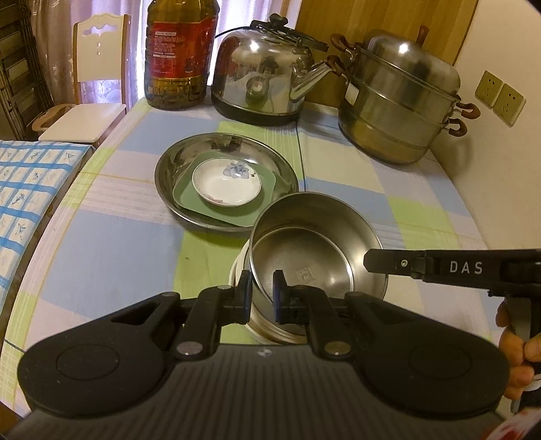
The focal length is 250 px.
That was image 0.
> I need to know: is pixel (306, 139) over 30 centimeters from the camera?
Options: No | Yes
Yes
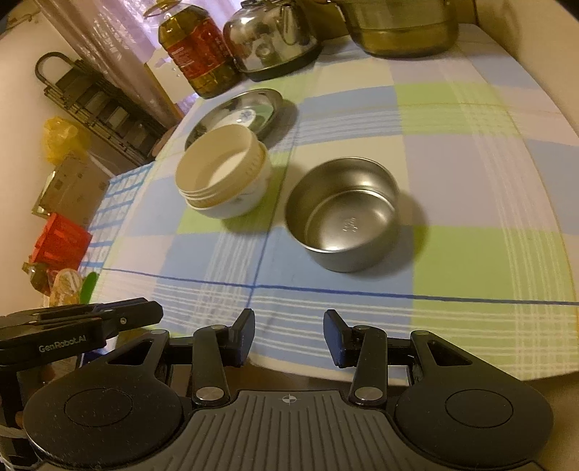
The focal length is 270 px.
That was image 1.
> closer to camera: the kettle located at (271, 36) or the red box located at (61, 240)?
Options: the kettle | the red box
the kettle
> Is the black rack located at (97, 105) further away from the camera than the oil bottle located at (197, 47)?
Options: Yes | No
Yes
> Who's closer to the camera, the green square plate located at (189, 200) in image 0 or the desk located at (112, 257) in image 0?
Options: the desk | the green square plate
the desk
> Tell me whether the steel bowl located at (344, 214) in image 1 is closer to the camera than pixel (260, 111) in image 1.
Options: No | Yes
Yes
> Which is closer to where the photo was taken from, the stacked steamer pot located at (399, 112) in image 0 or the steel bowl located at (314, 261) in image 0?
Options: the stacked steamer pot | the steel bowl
the steel bowl
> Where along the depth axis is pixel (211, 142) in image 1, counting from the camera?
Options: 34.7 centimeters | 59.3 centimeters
34.7 centimeters
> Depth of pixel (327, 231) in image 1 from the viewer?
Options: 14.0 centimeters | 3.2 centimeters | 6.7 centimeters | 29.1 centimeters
29.1 centimeters
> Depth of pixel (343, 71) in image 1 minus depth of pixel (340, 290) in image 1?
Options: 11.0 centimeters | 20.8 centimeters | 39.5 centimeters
20.8 centimeters
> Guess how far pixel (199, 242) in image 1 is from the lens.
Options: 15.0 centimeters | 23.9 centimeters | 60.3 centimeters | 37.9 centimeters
37.9 centimeters
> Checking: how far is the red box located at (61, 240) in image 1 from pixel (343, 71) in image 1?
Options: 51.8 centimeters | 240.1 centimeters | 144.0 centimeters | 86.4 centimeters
144.0 centimeters
